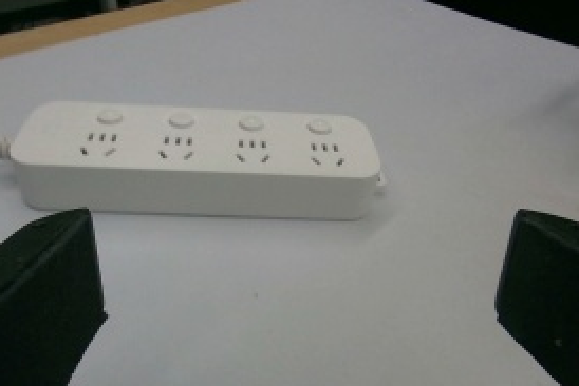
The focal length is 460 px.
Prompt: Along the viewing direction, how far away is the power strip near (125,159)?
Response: Close to 24.7 centimetres.

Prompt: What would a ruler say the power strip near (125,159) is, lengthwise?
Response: About 19.9 centimetres.

